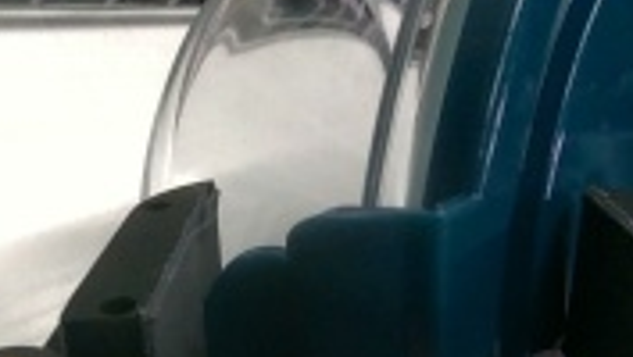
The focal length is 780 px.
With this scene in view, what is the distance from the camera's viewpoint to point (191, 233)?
10.3 centimetres

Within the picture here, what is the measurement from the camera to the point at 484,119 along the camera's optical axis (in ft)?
0.314

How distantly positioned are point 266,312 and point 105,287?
0.023 m

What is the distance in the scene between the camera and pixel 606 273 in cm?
10.1

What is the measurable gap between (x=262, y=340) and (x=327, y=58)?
5.5cm

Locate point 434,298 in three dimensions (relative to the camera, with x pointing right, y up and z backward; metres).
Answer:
(0.014, -0.014, -0.088)

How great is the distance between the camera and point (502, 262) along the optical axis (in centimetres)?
10.1

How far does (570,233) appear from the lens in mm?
122

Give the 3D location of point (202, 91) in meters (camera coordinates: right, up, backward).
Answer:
(-0.024, 0.018, -0.167)

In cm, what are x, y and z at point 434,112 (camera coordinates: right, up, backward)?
(1.5, 0.8, -10.0)

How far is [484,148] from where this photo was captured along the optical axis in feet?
0.312

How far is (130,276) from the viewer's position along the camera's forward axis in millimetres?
89

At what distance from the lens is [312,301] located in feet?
0.310

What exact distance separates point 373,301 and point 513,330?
0.029 m

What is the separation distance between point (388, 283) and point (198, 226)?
1.22 inches

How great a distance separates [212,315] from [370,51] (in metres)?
0.051

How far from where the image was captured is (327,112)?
0.434ft
